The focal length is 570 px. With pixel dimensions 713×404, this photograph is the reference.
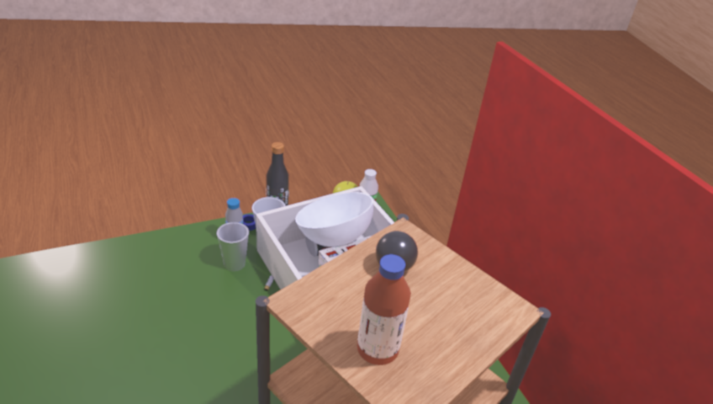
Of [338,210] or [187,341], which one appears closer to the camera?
[187,341]

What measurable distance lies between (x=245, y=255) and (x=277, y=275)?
4.11 inches

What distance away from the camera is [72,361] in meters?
1.175

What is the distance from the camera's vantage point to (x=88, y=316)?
4.159 feet

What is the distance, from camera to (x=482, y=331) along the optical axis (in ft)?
2.706

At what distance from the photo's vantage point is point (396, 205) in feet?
8.869

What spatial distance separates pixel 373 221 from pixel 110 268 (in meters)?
0.661

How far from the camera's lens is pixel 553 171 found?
57.95 inches

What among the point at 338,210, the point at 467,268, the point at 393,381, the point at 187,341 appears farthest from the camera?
the point at 338,210

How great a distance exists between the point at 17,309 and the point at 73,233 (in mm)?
1178

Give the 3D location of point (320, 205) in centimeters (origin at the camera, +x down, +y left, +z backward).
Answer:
(1.0, 9.1, -145.7)

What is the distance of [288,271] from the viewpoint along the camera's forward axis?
1291 millimetres

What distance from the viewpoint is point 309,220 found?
4.700 ft

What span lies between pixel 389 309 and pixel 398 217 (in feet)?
1.105

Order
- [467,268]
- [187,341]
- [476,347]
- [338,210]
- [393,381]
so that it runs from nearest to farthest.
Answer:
[393,381] < [476,347] < [467,268] < [187,341] < [338,210]

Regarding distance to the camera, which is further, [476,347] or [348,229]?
[348,229]

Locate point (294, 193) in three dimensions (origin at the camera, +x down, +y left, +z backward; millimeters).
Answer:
(-42, 293, -2711)

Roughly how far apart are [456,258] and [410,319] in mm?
160

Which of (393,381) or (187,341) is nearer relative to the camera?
(393,381)

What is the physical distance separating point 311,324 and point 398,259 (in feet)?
0.624

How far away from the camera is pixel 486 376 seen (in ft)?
3.257

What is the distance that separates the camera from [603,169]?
1.317m

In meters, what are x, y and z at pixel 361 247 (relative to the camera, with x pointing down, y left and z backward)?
(0.075, -0.009, -0.943)
